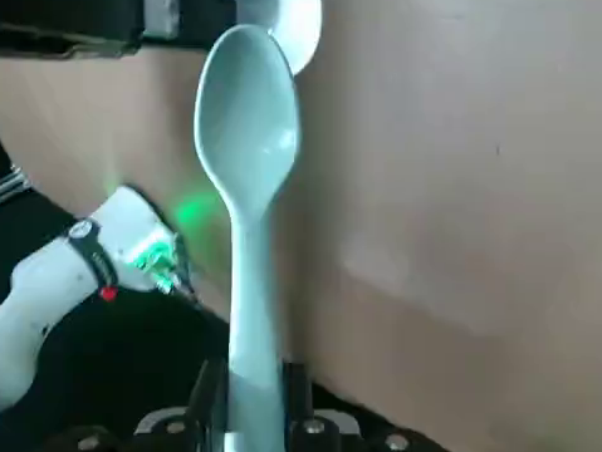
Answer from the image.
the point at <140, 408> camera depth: 0.827 m.
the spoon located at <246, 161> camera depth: 0.168 m.
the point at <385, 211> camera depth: 0.489 m.
